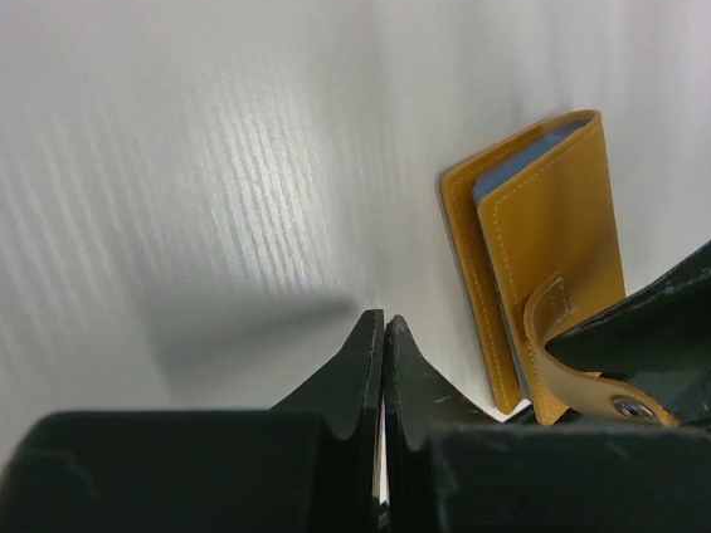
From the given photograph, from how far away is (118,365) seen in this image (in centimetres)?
11.9

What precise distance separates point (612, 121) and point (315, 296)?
0.534 feet

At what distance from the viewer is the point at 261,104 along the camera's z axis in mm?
128

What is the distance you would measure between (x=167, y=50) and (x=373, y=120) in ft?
0.193

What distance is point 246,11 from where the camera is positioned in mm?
123

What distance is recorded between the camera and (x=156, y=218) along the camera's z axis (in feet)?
0.389

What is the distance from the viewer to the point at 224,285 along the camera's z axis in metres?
0.130

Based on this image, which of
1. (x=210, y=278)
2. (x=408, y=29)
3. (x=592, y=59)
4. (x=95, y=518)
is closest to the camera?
(x=95, y=518)

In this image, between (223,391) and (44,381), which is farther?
(223,391)

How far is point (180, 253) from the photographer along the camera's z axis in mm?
123

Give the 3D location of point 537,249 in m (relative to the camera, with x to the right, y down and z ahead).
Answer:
(0.063, -0.006, 0.166)

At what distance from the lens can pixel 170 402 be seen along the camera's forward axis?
127 millimetres

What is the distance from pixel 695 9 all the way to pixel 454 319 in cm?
21.2

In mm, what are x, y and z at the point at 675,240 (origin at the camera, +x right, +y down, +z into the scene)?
(179, -14, 265)

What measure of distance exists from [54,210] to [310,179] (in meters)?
0.062

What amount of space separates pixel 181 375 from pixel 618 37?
0.219 m

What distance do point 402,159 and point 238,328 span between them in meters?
0.072

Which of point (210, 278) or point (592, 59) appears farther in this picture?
point (592, 59)

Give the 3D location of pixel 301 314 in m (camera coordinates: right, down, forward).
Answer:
(-0.016, 0.014, 0.144)

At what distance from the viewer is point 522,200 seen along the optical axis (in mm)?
157

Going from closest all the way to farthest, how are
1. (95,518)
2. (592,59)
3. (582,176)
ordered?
(95,518)
(582,176)
(592,59)

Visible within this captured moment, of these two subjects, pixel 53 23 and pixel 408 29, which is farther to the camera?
pixel 408 29

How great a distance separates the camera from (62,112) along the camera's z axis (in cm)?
10.6
